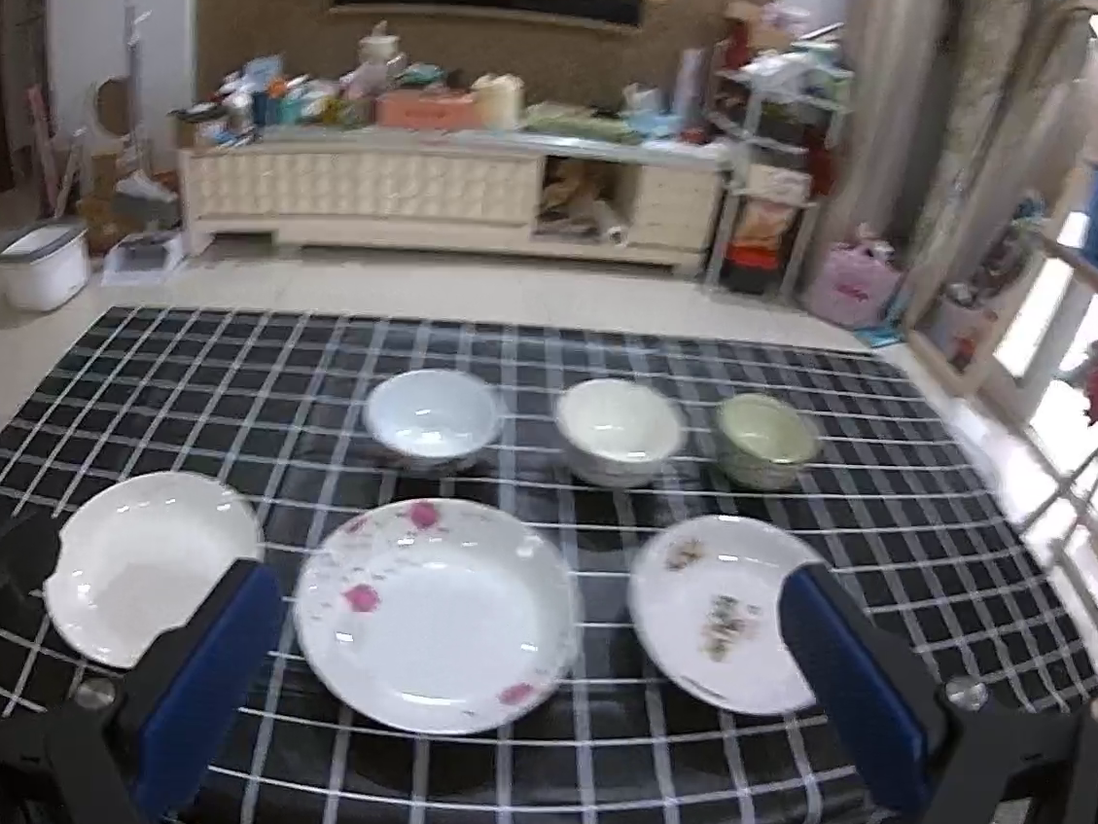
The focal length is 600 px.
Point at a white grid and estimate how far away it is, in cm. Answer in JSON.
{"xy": [622, 770], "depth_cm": 32.0}
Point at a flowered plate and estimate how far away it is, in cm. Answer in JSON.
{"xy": [703, 591], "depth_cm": 43.8}
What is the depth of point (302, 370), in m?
0.619
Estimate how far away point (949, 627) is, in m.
0.414
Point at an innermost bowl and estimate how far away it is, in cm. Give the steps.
Position in the image: (433, 414)
Edges: (364, 415), (501, 415)
Size in pixels = 501 - 364 = 137 px
Real size ≈ 12.0 cm
Depth = focal length * real size / size in pixels = 600 * 12.0 / 137 = 52.6 cm
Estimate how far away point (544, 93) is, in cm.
189.4
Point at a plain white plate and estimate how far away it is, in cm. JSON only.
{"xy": [152, 542], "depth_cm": 39.6}
